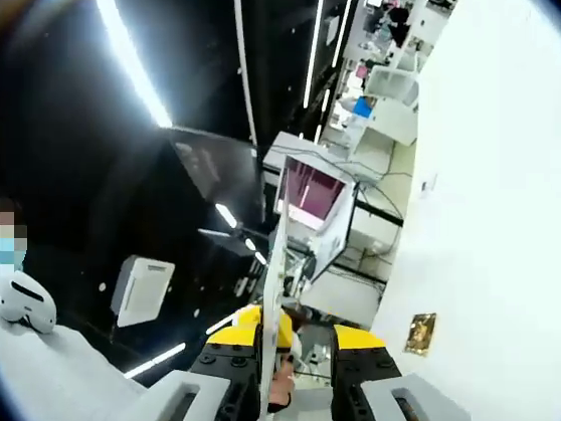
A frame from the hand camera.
- point (154, 178) observed depth: 7.1ft
- sensor-to-point (334, 232) distance: 2.2ft
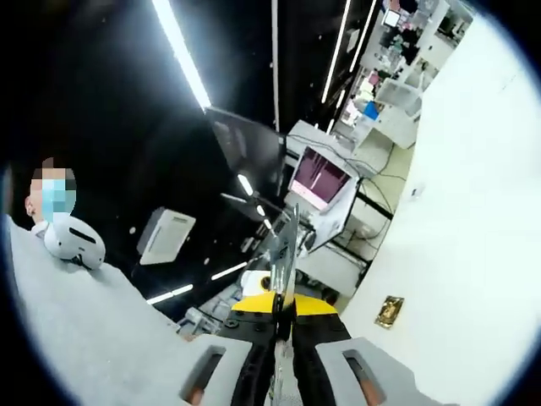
- point (323, 249) observed depth: 5.6ft
- sensor-to-point (190, 72) distance: 3.7ft
